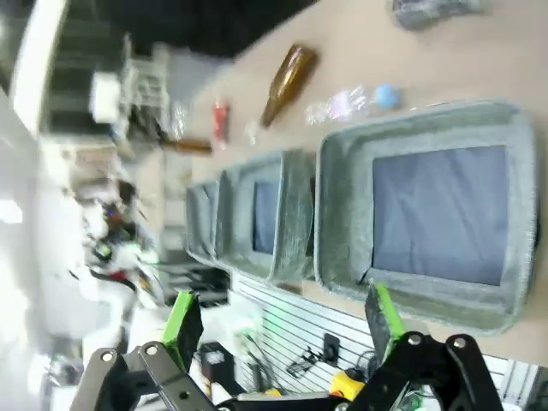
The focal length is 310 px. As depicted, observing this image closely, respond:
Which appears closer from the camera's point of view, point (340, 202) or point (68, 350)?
point (340, 202)

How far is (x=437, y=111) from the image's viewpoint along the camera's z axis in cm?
28.2

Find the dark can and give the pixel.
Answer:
[431, 11]

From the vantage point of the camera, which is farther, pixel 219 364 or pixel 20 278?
pixel 20 278

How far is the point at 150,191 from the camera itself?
95.04 inches

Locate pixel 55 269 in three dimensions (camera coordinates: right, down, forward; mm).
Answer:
(-3760, 994, 4319)

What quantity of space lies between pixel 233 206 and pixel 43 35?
5.163 m

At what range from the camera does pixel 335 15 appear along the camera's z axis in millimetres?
500

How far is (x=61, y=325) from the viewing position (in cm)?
429.2

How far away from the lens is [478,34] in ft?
0.939

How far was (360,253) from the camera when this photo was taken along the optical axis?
450 mm

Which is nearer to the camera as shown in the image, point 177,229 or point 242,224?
point 242,224

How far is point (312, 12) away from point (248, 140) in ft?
1.171

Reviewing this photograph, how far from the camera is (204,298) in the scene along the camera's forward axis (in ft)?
7.956

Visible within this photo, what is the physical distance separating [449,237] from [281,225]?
0.814 ft

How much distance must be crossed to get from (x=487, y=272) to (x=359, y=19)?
0.445 m

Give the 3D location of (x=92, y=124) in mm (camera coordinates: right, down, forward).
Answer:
(-3173, -1511, 4628)

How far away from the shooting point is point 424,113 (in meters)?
0.295

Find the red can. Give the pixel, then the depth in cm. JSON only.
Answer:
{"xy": [220, 121], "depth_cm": 88.4}
